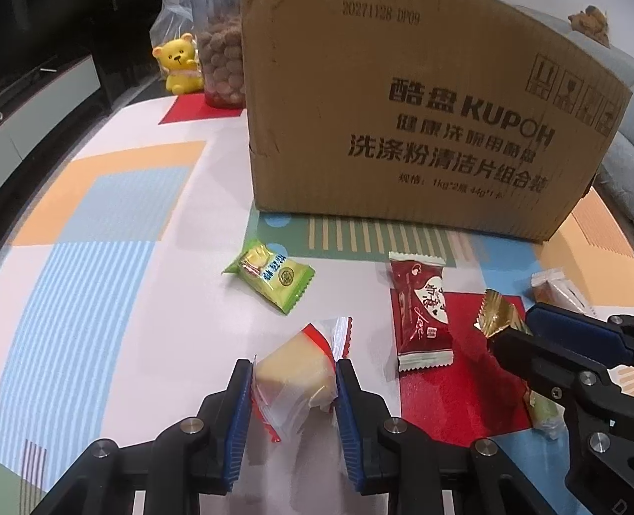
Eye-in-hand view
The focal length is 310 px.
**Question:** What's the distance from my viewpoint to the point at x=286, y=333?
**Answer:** 6 in

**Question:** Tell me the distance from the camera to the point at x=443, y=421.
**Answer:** 5 in

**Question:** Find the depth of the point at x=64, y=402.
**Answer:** 4 in

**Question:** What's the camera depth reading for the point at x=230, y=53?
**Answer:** 10 in

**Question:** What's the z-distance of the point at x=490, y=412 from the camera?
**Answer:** 5 in

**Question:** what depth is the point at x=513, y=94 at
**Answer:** 5 in

